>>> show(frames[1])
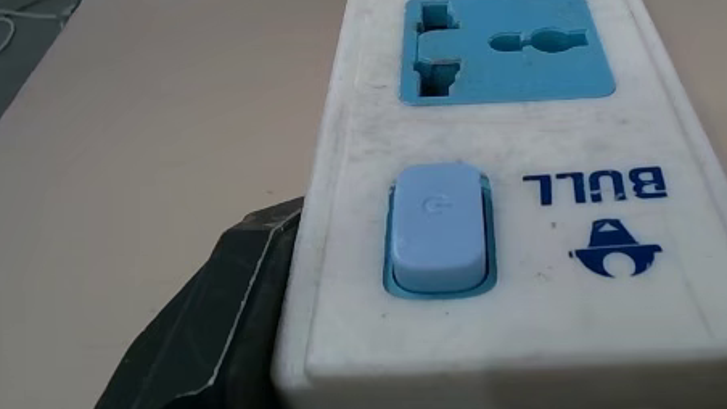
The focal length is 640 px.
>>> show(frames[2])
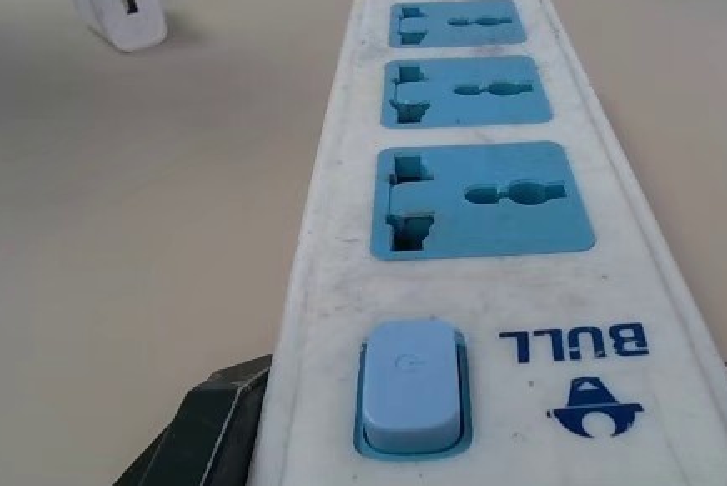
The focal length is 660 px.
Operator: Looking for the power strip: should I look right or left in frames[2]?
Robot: right
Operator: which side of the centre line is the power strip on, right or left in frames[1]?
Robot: right
